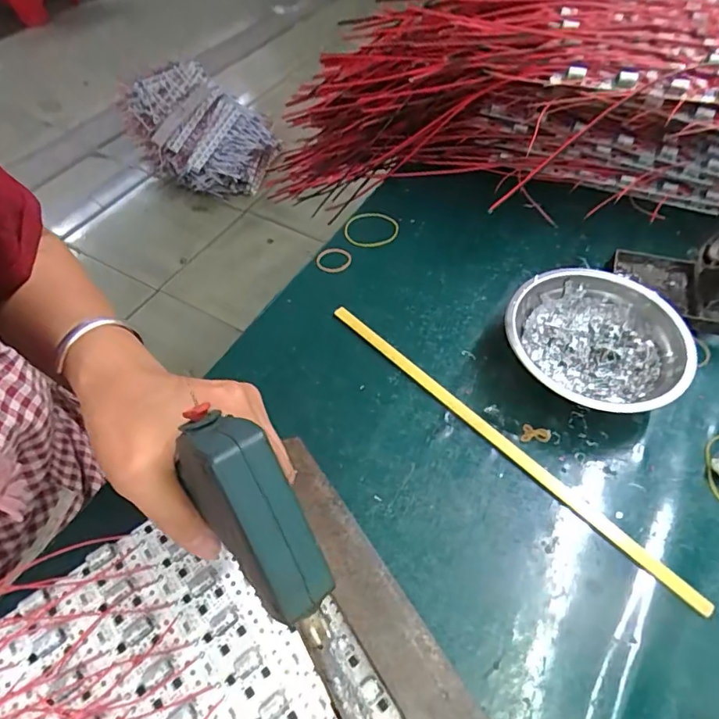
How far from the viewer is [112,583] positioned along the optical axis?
0.30m

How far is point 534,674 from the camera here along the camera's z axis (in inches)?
10.68

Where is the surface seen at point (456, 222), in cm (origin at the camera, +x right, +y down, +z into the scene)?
(9.8, -13.8, 50.2)

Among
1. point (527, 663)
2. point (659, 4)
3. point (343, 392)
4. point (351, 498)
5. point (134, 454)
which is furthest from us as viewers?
point (659, 4)

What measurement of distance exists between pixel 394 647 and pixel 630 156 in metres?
0.47

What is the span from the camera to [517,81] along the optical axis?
1.380 feet

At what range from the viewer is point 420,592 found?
295 millimetres

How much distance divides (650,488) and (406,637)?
0.631ft

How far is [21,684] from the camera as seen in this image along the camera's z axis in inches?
10.58

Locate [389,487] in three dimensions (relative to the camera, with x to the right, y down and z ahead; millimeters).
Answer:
(20, 86, 335)

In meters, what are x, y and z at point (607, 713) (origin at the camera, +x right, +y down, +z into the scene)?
(0.130, 0.186, 0.261)

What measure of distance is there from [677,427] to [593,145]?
284 mm

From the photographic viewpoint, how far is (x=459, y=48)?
44.1cm

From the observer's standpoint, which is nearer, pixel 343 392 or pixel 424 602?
pixel 424 602

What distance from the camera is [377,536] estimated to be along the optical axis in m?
0.32

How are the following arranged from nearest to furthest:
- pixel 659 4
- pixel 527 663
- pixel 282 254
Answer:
pixel 527 663 < pixel 659 4 < pixel 282 254

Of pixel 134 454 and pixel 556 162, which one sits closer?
pixel 134 454

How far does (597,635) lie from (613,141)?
42.1 centimetres

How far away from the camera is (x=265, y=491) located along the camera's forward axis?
20.0 centimetres

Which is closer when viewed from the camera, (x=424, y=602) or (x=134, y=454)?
(x=134, y=454)

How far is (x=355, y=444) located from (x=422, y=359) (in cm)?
8.9

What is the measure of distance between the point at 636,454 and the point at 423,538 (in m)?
0.16

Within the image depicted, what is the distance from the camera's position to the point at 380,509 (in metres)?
0.33
